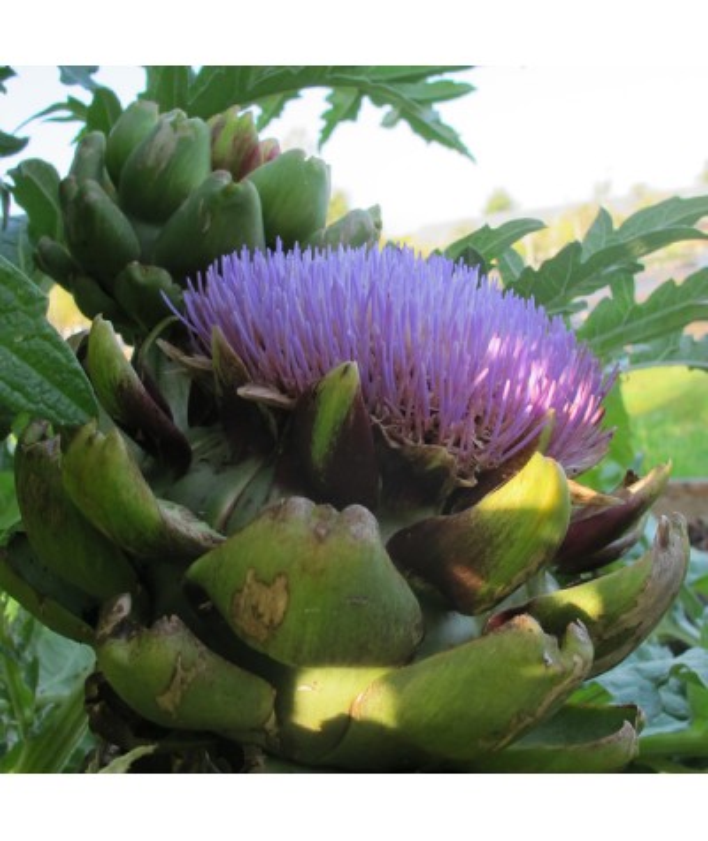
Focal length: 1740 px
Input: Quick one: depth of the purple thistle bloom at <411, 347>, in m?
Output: 0.362 meters
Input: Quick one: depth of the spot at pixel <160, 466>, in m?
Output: 0.363 meters
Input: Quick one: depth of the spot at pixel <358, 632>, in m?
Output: 0.320 meters
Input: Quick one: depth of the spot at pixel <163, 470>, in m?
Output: 0.363 meters
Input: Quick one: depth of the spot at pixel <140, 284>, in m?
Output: 0.406 meters
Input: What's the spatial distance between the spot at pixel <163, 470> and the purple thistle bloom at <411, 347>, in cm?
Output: 5.8 centimeters
